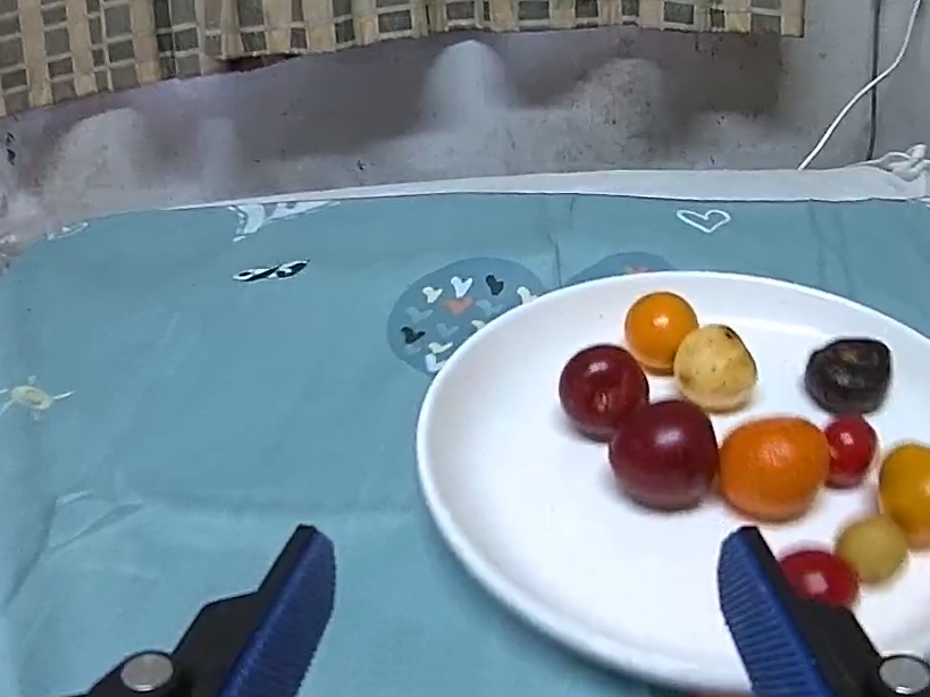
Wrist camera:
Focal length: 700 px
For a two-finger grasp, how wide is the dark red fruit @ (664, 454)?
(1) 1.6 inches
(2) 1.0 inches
(1)
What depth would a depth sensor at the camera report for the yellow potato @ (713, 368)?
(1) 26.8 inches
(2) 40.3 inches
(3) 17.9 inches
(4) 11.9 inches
(4)
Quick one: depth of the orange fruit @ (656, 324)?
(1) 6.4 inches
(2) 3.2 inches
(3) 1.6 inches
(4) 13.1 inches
(4)
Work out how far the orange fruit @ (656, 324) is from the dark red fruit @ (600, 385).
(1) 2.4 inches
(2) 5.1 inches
(1)
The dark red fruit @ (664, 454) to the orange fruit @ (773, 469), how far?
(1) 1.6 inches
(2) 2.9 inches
(1)
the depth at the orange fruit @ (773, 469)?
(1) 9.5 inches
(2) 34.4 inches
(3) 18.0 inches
(1)
